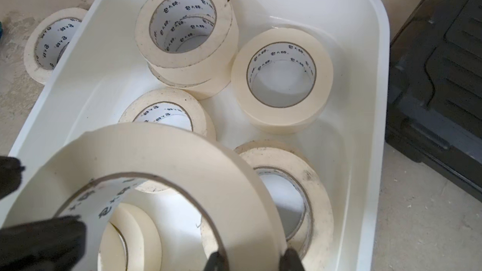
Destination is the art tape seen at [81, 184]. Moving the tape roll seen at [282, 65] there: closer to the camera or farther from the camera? Closer.
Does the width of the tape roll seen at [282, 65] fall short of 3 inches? No.
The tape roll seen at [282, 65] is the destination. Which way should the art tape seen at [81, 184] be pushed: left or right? Right.
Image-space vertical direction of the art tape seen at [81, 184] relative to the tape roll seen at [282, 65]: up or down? Down.
